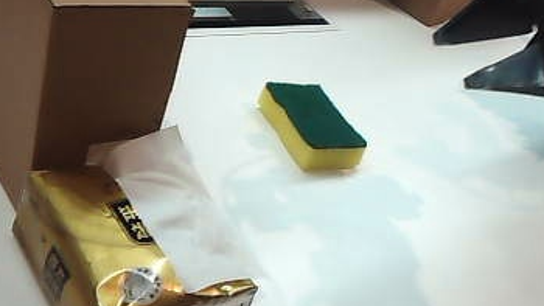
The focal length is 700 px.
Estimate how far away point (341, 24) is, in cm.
97.7
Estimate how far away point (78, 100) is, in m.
0.445
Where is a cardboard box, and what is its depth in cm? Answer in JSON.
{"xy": [55, 24], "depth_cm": 40.0}
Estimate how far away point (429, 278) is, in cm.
60.3
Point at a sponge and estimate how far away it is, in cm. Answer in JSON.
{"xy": [313, 129], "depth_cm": 67.3}
